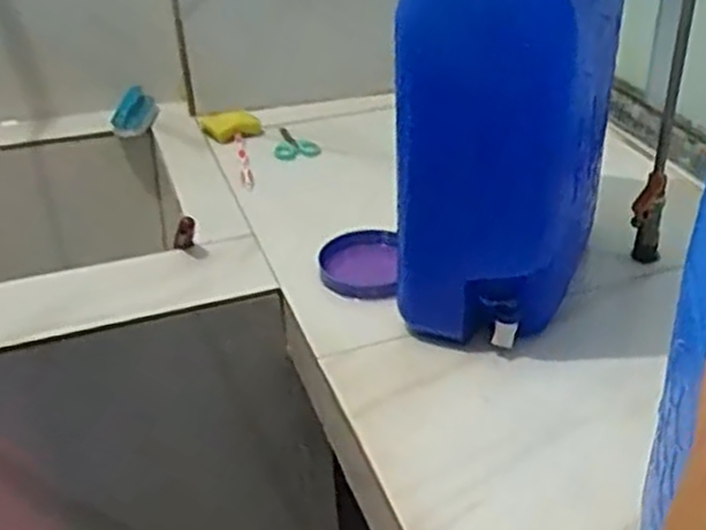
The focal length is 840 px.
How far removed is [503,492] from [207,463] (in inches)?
19.66

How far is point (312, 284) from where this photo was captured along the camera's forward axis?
1067 millimetres

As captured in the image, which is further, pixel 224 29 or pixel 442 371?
pixel 224 29

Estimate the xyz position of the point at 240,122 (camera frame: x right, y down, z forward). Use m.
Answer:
(-0.168, -0.216, 1.310)

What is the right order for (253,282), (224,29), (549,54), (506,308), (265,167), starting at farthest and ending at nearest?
(224,29)
(265,167)
(253,282)
(506,308)
(549,54)

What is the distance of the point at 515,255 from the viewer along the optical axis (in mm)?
781

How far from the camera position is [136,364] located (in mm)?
958

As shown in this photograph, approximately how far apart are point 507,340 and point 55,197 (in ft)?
2.874

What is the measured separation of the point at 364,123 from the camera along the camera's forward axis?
4.332 feet

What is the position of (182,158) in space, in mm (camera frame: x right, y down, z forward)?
(-254, -160, 1306)

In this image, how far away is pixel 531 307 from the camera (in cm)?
83.5

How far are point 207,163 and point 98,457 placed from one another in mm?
484

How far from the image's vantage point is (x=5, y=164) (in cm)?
131.0

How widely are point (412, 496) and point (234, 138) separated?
2.477ft

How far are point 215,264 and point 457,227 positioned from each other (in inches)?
14.43

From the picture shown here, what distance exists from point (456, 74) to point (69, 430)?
0.596m

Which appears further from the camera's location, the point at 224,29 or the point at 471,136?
the point at 224,29

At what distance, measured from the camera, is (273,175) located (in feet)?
3.932

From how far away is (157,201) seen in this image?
58.36 inches

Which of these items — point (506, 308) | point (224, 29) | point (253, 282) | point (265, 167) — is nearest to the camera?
point (506, 308)

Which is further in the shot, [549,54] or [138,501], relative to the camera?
[138,501]

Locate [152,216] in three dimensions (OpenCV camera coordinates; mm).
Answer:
(-343, -84, 1503)

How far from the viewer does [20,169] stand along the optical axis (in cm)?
133.5
